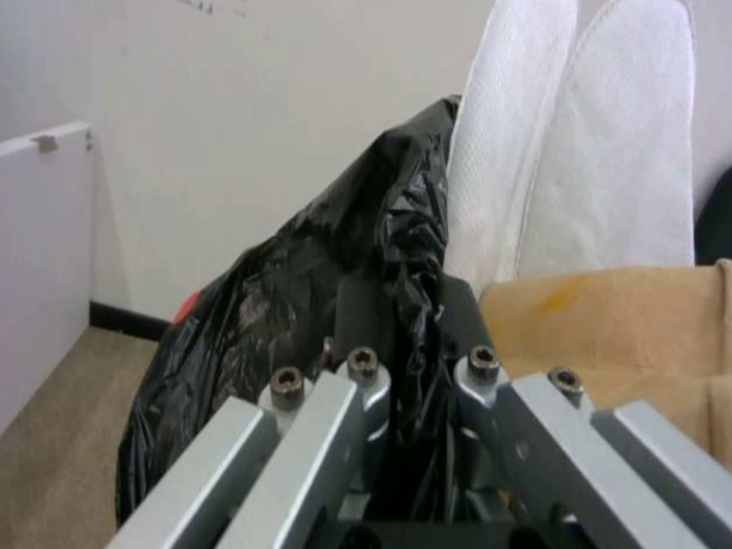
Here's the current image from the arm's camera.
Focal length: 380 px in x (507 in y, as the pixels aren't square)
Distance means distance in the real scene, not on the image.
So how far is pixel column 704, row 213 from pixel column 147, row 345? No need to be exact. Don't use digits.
one thousand five hundred sixty-seven millimetres

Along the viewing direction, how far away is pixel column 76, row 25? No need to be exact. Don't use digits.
seven hundred fifty-seven millimetres

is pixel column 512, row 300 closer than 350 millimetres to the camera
yep

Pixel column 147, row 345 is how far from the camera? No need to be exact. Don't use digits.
nine hundred forty-seven millimetres

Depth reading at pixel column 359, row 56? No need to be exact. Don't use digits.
eight hundred seventy-five millimetres

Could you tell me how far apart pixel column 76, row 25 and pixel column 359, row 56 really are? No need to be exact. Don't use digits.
five hundred eighty-seven millimetres

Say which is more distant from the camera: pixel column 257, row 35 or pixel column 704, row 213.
pixel column 704, row 213

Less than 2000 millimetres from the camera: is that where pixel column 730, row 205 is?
yep

